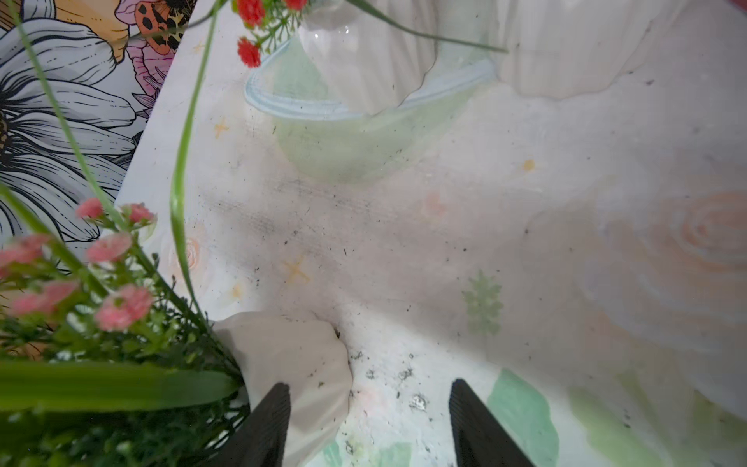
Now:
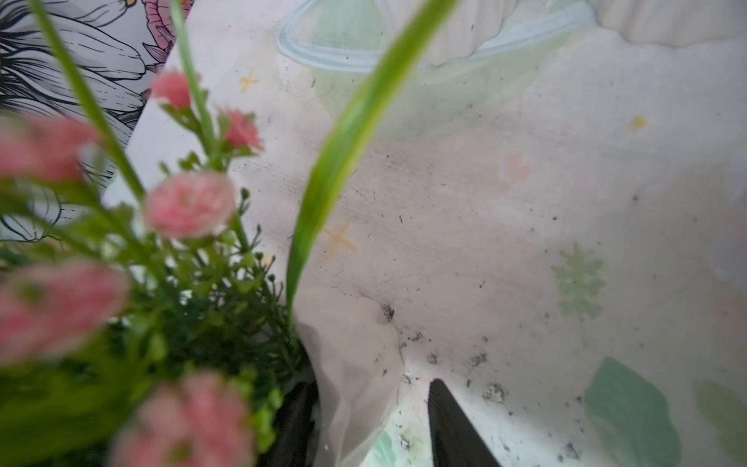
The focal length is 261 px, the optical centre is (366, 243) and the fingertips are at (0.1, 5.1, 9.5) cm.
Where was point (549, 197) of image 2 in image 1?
[460, 231]
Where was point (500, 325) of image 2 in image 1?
[423, 344]
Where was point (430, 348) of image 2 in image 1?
[368, 365]
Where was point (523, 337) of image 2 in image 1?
[441, 353]
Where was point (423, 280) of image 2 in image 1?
[363, 306]
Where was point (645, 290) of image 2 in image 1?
[532, 311]
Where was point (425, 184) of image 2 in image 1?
[364, 220]
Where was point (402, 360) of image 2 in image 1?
[350, 376]
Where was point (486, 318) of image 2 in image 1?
[412, 337]
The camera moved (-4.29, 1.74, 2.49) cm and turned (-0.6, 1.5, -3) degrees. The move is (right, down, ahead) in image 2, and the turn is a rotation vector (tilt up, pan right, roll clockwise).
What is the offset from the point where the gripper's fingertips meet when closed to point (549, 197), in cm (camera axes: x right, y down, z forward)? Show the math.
Match in image 1: (460, 231)
Lens distortion: small
Without the rotation = (460, 231) rotated by (0.6, -1.5, 3) degrees = (453, 233)
Disparity in x = 453 − 549 = -96 px
Pixels from centre = 453 − 366 = 87 px
Depth = (focal length × move right − pixels from centre × move ahead) ÷ disparity = (261 × (-4.29) − 87 × 2.49) ÷ (-96) = (-1119.69 − 216.63) ÷ (-96) = -1336.32 ÷ (-96) = 13.9 cm
Right of the camera ≈ 9.7 cm
Down from the camera ≈ -2.3 cm
From the fingertips = (right, down, depth) − fingertips = (9.7, -2.3, 13.9) − (0.1, 5.1, 9.5) = (9.6, -7.4, 4.4) cm
Would the fingertips close on that exact spot? no
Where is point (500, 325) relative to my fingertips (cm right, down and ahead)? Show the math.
Match in image 1: (423, 344)
Lens distortion: small
Without the rotation = (423, 344) rotated by (0.6, -1.5, 3) degrees = (410, 343)
Disparity in x = 410 − 500 = -90 px
Pixels from centre = 410 − 366 = 44 px
Depth = (focal length × move right − pixels from centre × move ahead) ÷ disparity = (261 × (-4.29) − 44 × 2.49) ÷ (-90) = (-1119.69 − 109.56) ÷ (-90) = -1229.25 ÷ (-90) = 13.7 cm
Right of the camera ≈ 7.0 cm
Down from the camera ≈ 4.0 cm
From the fingertips = (right, down, depth) − fingertips = (7.0, 4.0, 13.7) − (0.1, 5.1, 9.5) = (6.9, -1.1, 4.2) cm
Would the fingertips close on that exact spot? no
